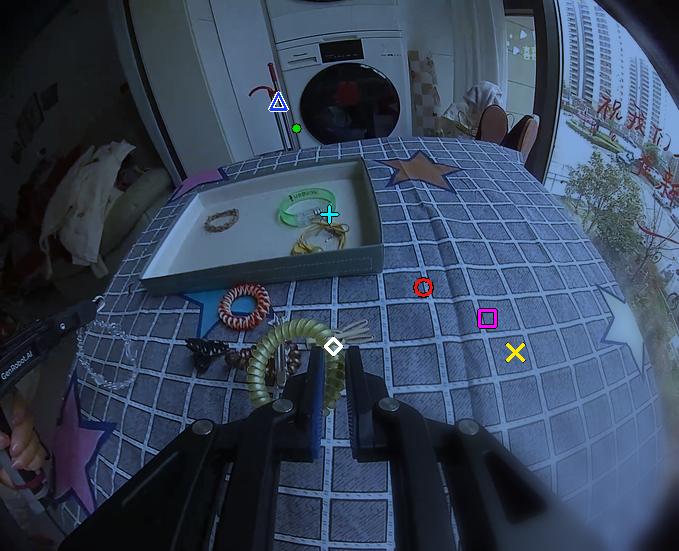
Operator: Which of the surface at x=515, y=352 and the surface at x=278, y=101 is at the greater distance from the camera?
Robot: the surface at x=278, y=101
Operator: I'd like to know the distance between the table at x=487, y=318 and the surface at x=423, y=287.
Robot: about 67 mm
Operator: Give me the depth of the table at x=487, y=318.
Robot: about 198 mm
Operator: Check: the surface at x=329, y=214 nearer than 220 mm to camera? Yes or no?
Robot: no
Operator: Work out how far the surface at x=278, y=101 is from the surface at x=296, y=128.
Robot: about 267 mm
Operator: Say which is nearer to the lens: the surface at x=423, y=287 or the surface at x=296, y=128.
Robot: the surface at x=423, y=287
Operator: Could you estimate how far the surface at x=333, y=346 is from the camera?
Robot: about 126 mm
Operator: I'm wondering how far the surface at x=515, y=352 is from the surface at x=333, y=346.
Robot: about 162 mm
